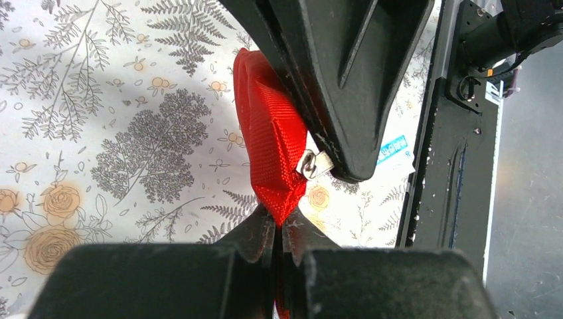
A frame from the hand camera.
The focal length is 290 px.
Along where the gripper points, the separation between its tips and the blue label is 16.4 centimeters.
The blue label is positioned to the gripper's right.
